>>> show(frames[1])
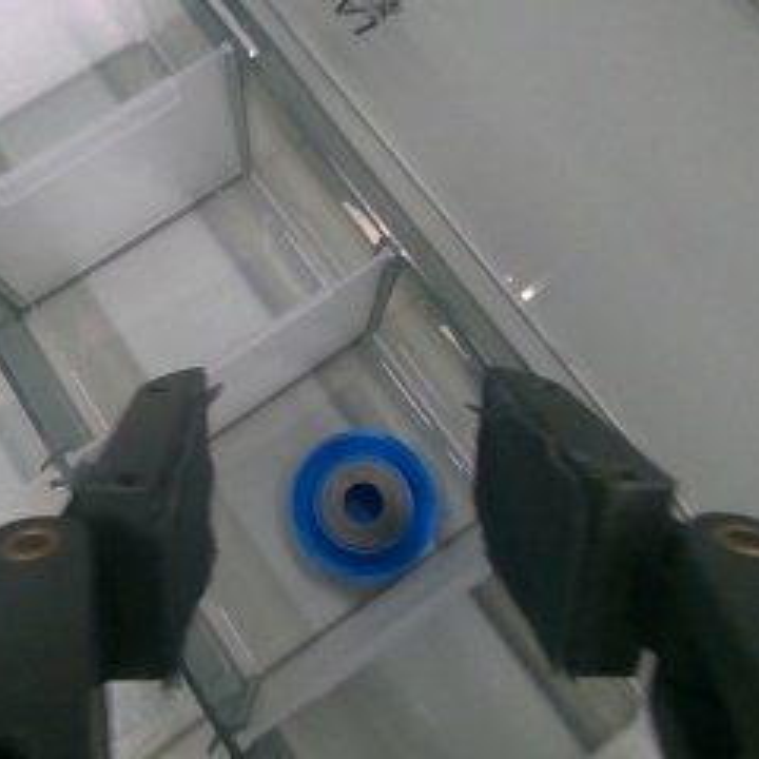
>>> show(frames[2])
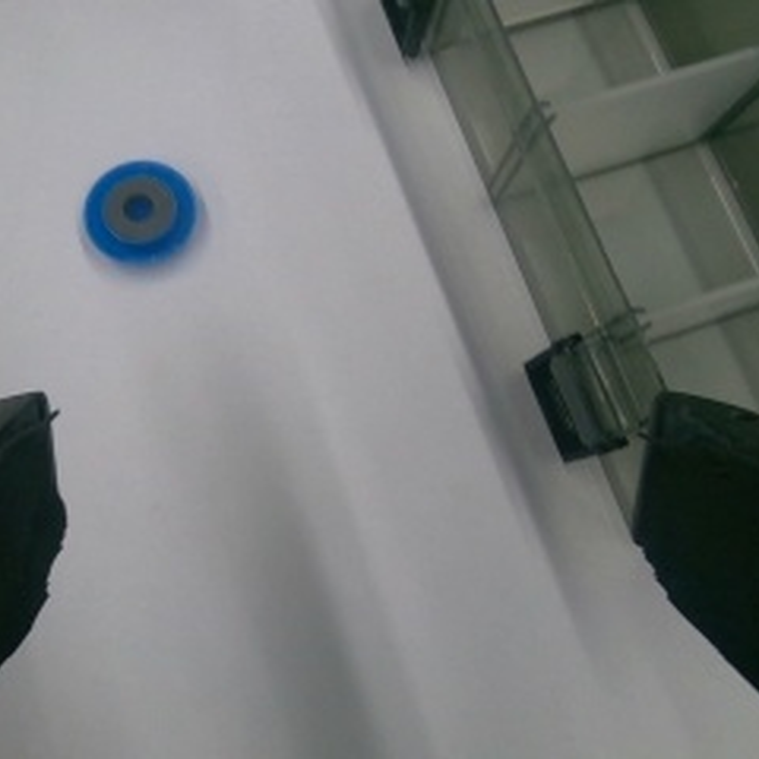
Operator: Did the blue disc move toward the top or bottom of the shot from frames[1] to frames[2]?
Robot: Top
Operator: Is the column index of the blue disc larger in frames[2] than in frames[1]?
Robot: No
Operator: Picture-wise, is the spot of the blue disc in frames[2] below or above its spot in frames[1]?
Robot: Above
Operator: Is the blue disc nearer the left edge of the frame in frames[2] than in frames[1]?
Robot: Yes
